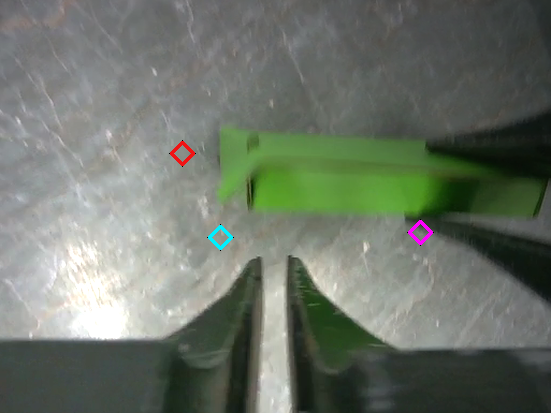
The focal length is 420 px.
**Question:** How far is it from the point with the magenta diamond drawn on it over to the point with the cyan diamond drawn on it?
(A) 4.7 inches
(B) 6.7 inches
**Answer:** A

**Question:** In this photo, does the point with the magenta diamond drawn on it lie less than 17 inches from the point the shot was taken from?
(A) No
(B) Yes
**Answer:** B

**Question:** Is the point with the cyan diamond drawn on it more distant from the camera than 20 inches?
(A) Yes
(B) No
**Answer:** B

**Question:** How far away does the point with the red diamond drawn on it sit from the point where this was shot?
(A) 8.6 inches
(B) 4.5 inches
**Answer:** A

